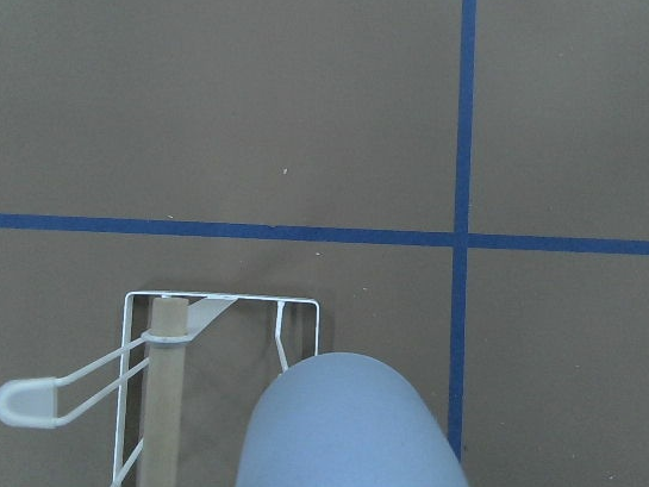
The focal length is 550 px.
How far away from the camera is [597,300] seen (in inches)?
15.61

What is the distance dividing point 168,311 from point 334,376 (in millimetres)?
82

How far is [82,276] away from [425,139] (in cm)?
26.2

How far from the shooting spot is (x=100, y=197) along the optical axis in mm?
388

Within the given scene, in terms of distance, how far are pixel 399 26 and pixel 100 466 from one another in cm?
37.6

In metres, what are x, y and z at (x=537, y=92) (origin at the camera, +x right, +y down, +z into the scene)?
(0.153, -0.108, 0.397)

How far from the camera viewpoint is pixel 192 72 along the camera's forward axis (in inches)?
15.39

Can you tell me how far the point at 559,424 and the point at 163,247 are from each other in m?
0.306

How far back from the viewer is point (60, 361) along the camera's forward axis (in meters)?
0.387

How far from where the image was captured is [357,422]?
0.145 metres

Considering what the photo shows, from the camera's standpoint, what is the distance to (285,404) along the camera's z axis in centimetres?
16.1

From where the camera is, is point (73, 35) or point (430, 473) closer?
point (430, 473)

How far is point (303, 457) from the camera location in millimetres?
136

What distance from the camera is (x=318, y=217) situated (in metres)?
0.392

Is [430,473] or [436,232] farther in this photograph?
[436,232]

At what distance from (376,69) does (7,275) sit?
0.983ft

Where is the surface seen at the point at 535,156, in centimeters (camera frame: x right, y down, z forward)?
(15.0, -6.2, 39.6)

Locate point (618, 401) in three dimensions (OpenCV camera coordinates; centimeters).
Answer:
(20.8, 11.2, 39.6)

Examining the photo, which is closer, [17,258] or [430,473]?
[430,473]

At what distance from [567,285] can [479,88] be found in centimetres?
15.3

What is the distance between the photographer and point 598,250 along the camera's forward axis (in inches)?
15.63
